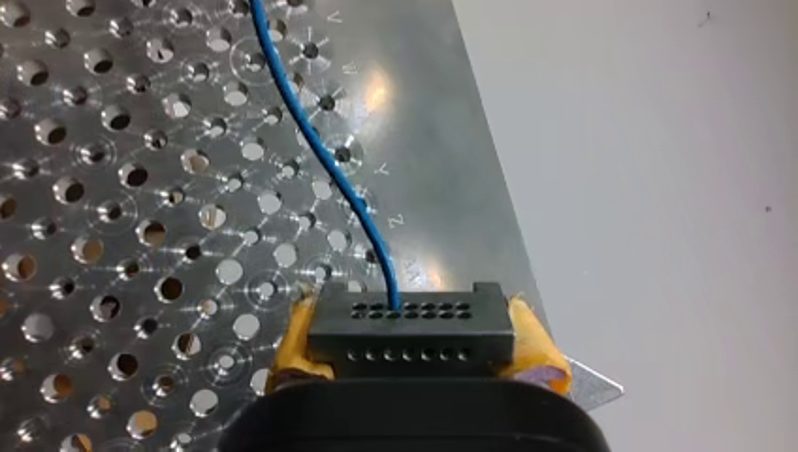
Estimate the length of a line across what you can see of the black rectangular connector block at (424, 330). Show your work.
Actual span ≈ 3.8 cm
Edge pixels: (311, 330), (512, 330)
Apparent span = 512 − 311 = 201 px
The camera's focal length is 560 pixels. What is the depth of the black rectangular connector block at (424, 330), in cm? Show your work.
Depth = focal length × actual span / apparent span = 560 × 3.8 / 201 = 10.6 cm
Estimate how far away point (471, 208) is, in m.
0.223
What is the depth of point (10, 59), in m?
0.183
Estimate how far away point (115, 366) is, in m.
0.184
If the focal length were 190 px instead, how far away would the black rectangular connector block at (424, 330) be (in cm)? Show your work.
Depth = focal length × actual span / apparent span = 190 × 3.8 / 201 = 3.6 cm
